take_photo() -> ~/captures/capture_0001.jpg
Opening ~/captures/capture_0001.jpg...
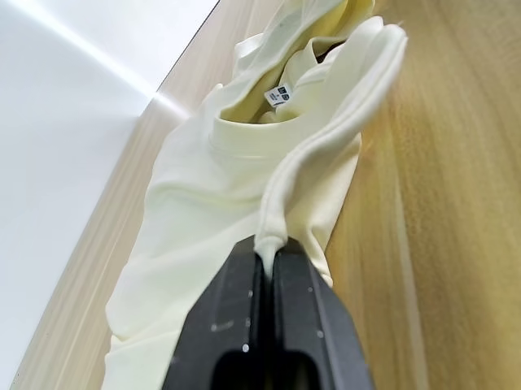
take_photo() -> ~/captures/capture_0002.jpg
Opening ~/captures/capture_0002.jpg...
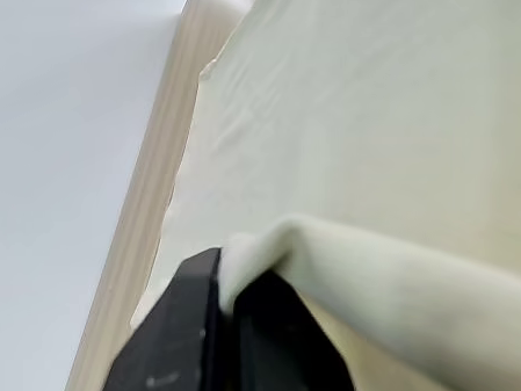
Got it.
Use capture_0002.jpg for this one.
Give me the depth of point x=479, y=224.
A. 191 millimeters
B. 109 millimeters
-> B
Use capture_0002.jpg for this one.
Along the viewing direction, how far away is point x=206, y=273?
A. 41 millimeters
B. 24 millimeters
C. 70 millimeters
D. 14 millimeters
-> C
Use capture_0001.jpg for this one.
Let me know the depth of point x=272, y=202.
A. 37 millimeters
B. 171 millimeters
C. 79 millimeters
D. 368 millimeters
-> C
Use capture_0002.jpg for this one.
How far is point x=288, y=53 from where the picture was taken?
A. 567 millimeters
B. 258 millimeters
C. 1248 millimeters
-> B
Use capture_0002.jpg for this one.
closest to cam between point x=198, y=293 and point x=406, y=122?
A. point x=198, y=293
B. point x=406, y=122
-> A
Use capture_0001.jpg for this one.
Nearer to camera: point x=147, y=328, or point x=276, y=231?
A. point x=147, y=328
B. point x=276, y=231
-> B
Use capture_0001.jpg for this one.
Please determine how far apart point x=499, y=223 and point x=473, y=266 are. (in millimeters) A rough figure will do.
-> 18 millimeters
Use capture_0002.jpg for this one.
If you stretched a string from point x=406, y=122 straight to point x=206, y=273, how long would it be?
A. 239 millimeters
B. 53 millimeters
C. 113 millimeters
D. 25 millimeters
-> C
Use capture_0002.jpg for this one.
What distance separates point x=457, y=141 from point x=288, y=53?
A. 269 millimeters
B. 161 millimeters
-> B
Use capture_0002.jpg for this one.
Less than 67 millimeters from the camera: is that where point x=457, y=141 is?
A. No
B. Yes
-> A
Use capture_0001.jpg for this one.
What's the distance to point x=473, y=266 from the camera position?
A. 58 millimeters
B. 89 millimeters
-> B
